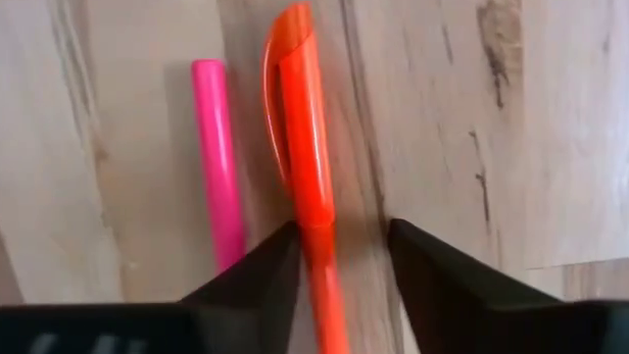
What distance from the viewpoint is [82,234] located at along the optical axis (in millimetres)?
107

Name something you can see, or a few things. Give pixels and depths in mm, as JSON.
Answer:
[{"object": "pink marker", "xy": [220, 155], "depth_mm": 87}, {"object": "orange-red marker", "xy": [304, 136], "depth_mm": 85}]

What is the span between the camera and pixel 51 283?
0.111m

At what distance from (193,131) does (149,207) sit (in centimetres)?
2.9

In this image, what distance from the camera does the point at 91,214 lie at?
0.344 feet

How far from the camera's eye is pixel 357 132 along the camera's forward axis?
0.096m

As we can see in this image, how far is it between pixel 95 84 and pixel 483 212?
120 millimetres

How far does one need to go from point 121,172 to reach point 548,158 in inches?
5.01

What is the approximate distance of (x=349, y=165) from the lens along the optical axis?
0.098 m

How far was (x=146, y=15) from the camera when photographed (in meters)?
0.091

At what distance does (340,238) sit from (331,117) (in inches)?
1.46

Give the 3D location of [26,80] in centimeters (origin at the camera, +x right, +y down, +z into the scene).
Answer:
(-8.4, -2.8, 9.7)

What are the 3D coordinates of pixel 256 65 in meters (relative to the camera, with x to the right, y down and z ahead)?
(-0.015, -0.030, 0.089)

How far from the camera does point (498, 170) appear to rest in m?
0.096

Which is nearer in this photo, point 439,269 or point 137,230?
point 439,269

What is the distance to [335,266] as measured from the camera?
9.5cm

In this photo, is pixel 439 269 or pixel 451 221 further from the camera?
pixel 451 221
